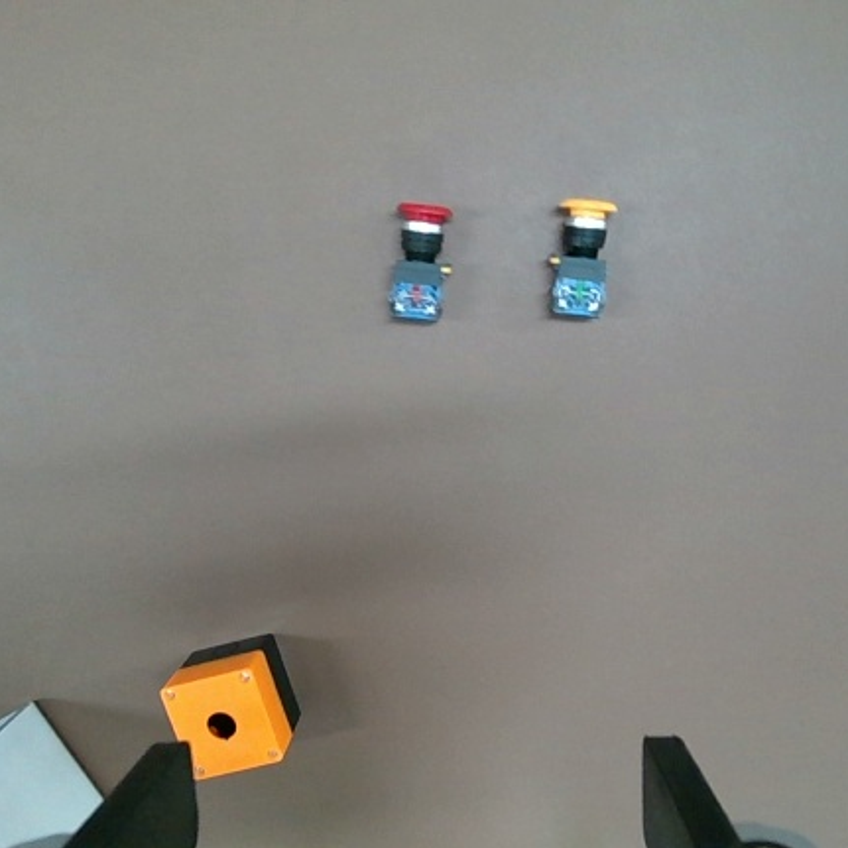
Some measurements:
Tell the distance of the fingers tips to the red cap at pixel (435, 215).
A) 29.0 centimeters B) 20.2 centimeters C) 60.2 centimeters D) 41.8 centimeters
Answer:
D) 41.8 centimeters
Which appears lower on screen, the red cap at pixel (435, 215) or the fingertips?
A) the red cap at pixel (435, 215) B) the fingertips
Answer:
B) the fingertips
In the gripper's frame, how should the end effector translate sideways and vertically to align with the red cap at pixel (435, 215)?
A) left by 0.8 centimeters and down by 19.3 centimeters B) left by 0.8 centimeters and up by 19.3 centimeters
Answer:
B) left by 0.8 centimeters and up by 19.3 centimeters
